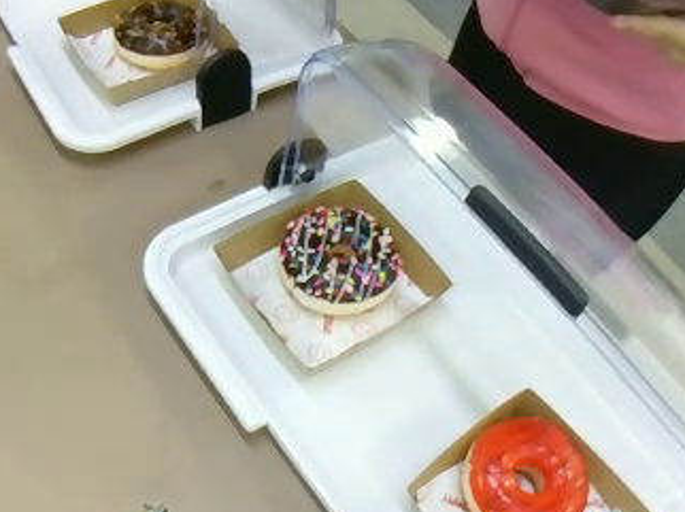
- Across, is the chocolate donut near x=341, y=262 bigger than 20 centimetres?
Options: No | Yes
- No
